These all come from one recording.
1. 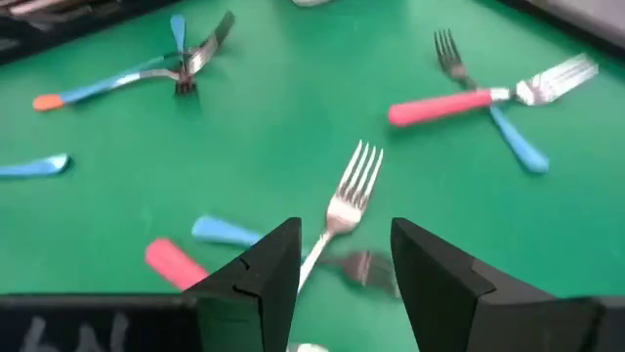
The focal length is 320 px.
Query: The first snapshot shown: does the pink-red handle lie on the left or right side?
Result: right
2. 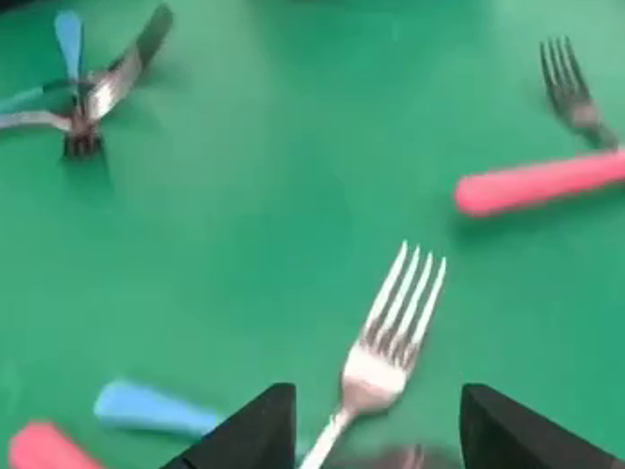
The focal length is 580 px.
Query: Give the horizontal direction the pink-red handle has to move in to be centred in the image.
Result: left
